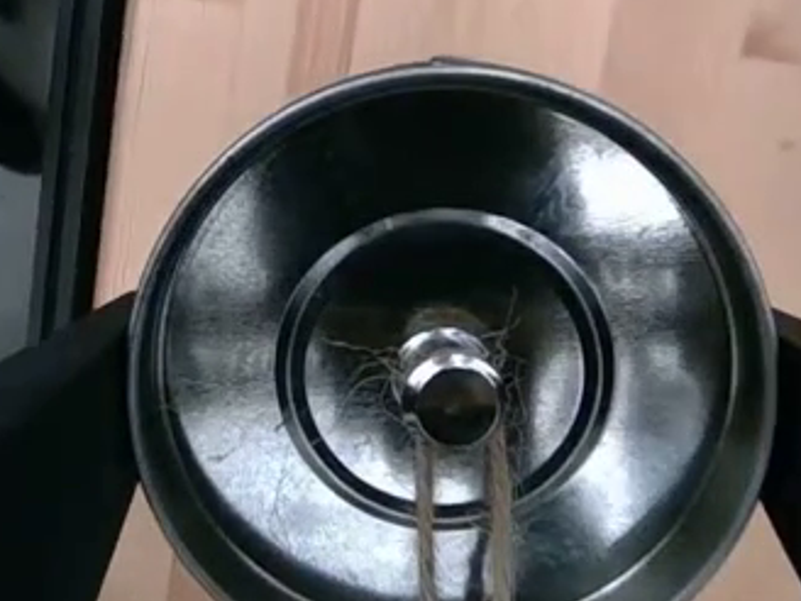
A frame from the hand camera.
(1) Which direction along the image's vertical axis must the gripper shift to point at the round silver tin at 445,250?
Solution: up
